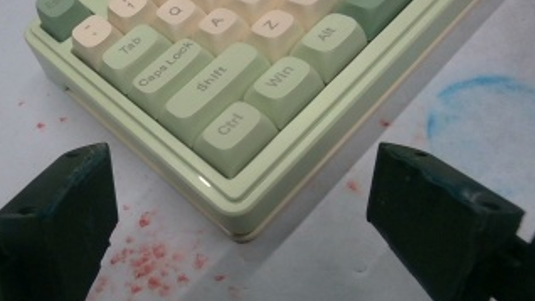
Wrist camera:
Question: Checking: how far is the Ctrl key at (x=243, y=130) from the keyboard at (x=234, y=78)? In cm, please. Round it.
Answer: Approx. 2 cm

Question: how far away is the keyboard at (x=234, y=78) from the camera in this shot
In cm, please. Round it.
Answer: Approx. 12 cm

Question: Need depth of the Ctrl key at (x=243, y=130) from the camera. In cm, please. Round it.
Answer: Approx. 11 cm

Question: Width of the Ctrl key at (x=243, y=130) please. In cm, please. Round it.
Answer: Approx. 2 cm

